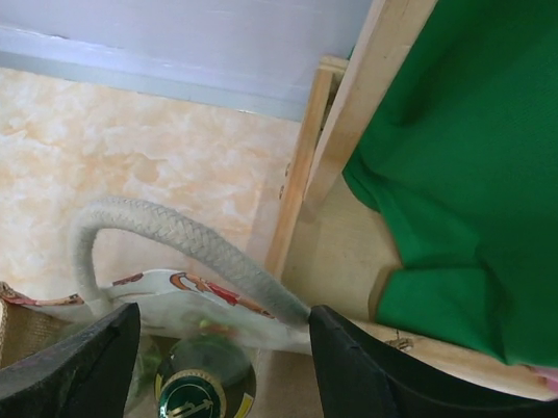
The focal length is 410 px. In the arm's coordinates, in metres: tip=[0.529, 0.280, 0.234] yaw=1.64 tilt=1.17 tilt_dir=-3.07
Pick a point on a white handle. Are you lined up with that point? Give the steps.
White handle: pixel (146, 218)
Spot straight below the gripper: (224, 308)
Offset right in the image ≈ -0.022 m
Offset up in the image ≈ 0.019 m
Image right, in the arm's axes = (cos(yaw), sin(yaw)) = (cos(1.64), sin(1.64)) = (-0.069, 0.998)
Image up, in the arm's axes = (-sin(yaw), cos(yaw)) = (-0.998, -0.069)
Move = offset right × image right + offset up × image up = -0.022 × (-0.069, 0.998) + 0.019 × (-0.998, -0.069) = (-0.017, -0.023) m
Goal = tip + move = (0.529, 0.280) + (-0.017, -0.023) = (0.512, 0.257) m
Length of the move = √((-0.017)² + (-0.023)²) = 0.029 m
Lined up (within 0.02 m)? 0.029 ≥ 0.02, so no
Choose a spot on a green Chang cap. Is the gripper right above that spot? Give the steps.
Green Chang cap: pixel (192, 400)
Spot straight below the gripper: (224, 308)
Offset right in the image ≈ -0.013 m
Offset up in the image ≈ -0.033 m
Image right, in the arm's axes = (cos(yaw), sin(yaw)) = (cos(1.64), sin(1.64)) = (-0.069, 0.998)
Image up, in the arm's axes = (-sin(yaw), cos(yaw)) = (-0.998, -0.069)
Move = offset right × image right + offset up × image up = -0.013 × (-0.069, 0.998) + (-0.033) × (-0.998, -0.069) = (0.034, -0.011) m
Goal = tip + move = (0.529, 0.280) + (0.034, -0.011) = (0.563, 0.269) m
Length of the move = √(0.034² + (-0.011)²) = 0.036 m
Lined up (within 0.02 m)? 0.036 ≥ 0.02, so no
